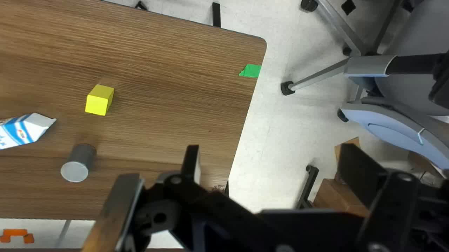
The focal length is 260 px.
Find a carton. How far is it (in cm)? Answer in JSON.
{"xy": [22, 131], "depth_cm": 40.8}
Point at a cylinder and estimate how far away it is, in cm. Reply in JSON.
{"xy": [77, 163], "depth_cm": 42.9}
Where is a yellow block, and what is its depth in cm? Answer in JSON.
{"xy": [99, 100], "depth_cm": 38.6}
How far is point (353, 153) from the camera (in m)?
0.14
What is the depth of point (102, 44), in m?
0.41
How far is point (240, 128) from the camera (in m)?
0.53
